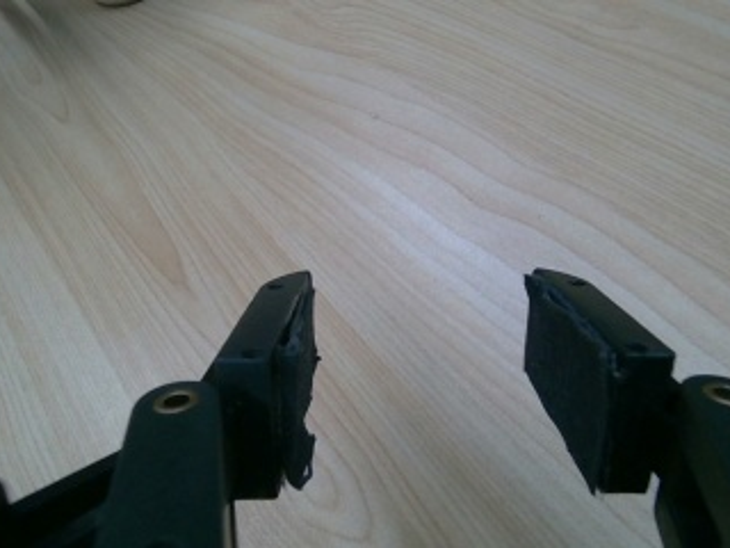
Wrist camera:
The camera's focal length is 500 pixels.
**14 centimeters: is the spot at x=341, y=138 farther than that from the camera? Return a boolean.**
True

